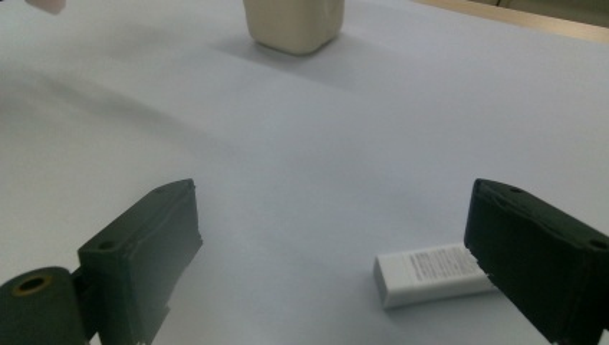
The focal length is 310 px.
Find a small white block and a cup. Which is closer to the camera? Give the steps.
Small white block: pixel (433, 275), depth ≈ 13.7 cm
Cup: pixel (293, 22), depth ≈ 27.3 cm
Compare the depths: 13.7 < 27.3
Closer: small white block
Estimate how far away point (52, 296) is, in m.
0.053
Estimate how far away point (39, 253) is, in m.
0.172
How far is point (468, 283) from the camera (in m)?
0.138
